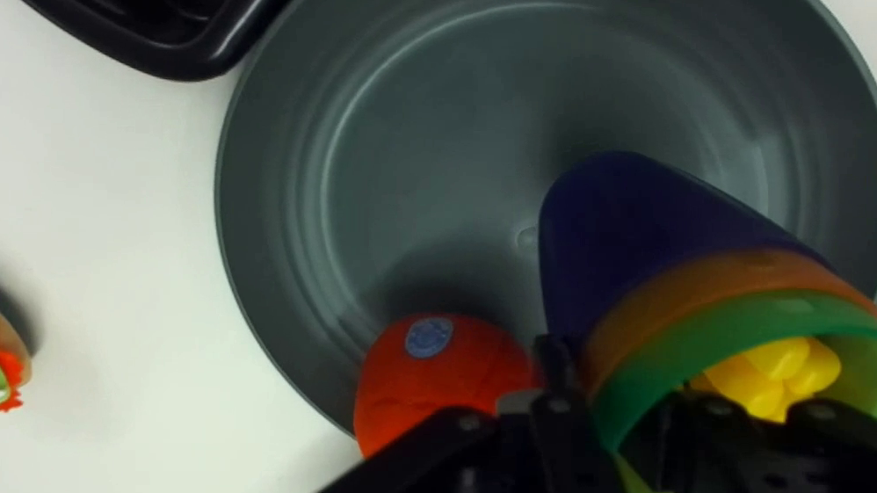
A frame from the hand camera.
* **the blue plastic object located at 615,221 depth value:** 17.3 cm
